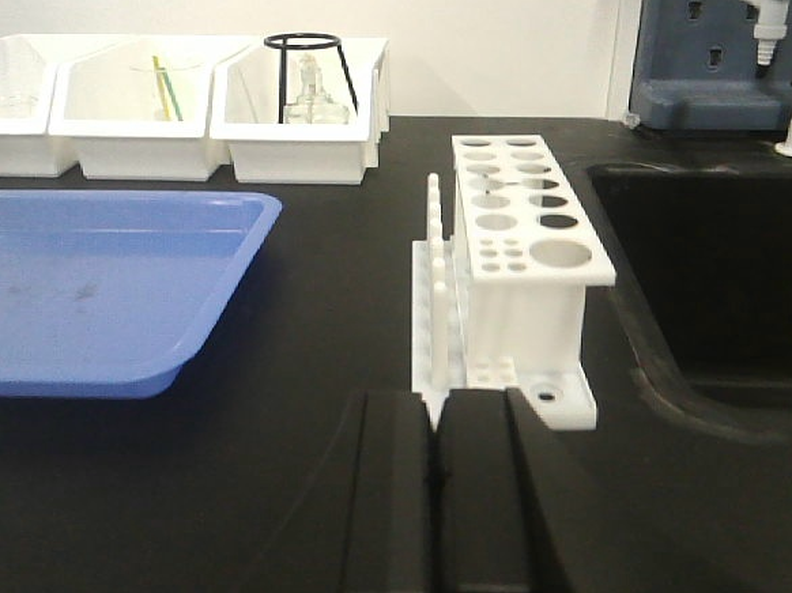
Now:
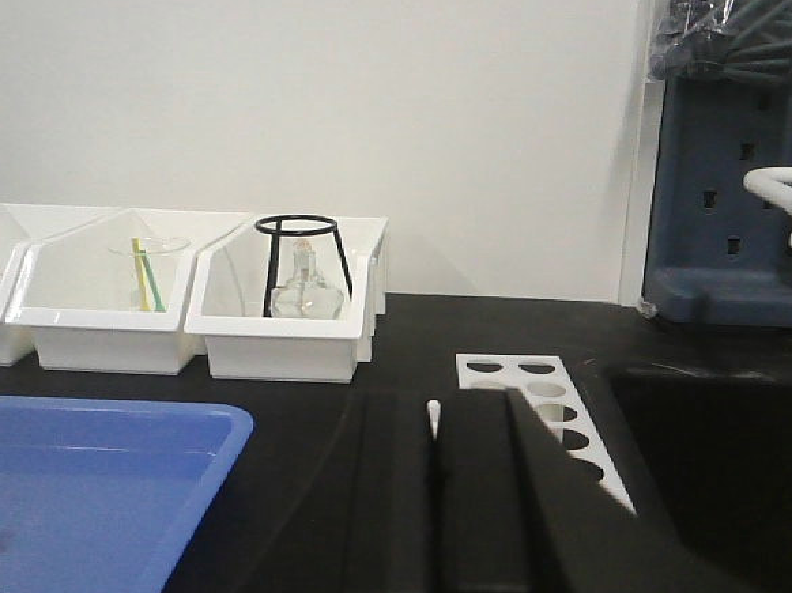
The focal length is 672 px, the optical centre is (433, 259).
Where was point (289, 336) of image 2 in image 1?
[304, 140]
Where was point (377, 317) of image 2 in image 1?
[382, 133]
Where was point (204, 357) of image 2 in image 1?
[229, 165]
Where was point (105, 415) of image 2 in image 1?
[153, 201]
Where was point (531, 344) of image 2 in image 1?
hidden
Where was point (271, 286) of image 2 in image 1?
[282, 102]
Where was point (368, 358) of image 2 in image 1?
[375, 164]
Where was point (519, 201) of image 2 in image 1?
[512, 20]
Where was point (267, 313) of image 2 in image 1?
[282, 123]
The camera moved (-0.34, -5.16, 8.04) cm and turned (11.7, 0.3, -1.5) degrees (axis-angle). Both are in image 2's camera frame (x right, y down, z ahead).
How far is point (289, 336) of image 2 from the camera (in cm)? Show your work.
Same point in image 1: (304, 140)
Lens distortion: small
With the camera's turn undone = (304, 140) rotated by (-11.7, -0.3, 1.5) degrees = (304, 275)
Disparity in y = 275 - 336 = -61 px
Pixels from centre = 275 - 259 = 16 px
Depth = (focal length × move down - pixels from centre × move ahead) / disparity = (672 × (-5.16) - 16 × 8.04) / (-61) = (-3467.52 - 128.64) / (-61) = -3596.16 / (-61) = 59.0 cm
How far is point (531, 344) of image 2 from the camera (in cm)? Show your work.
Same point in image 1: hidden, so can't triangulate
Estimated depth ≈ 71.8 cm
